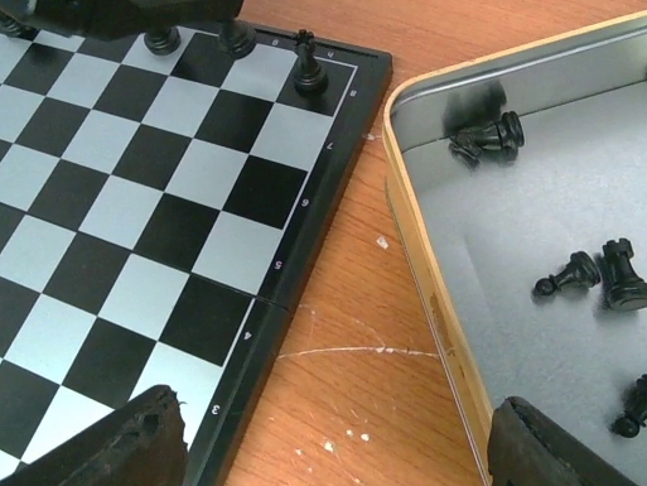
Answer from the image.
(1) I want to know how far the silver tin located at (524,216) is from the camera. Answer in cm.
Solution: About 22.6 centimeters.
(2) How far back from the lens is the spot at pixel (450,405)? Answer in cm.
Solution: About 20.1 centimeters.
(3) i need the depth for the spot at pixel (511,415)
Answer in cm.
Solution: About 8.2 centimeters.
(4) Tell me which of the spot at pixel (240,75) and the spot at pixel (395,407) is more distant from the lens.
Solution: The spot at pixel (240,75).
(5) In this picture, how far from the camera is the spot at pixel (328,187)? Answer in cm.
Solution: About 22.9 centimeters.
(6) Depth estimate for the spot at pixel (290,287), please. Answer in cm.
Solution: About 21.4 centimeters.
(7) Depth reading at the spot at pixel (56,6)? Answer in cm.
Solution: About 12.8 centimeters.
